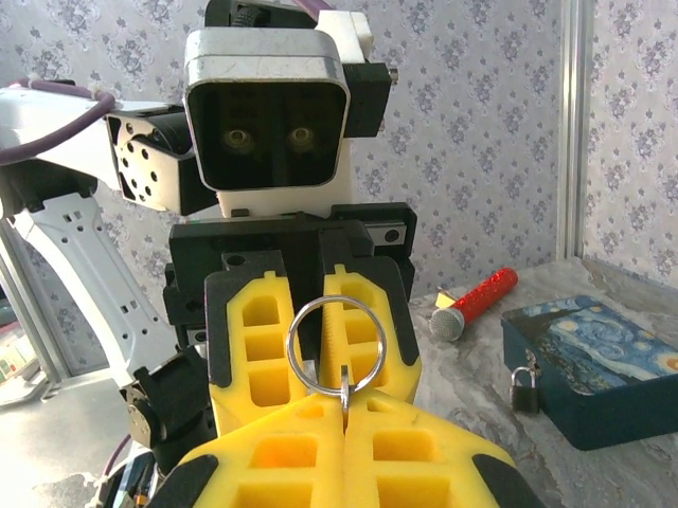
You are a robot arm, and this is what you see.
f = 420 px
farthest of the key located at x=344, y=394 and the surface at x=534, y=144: the surface at x=534, y=144
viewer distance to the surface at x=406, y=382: 4.6 inches
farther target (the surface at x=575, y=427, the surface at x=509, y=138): the surface at x=509, y=138
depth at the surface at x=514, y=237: 34.1 inches
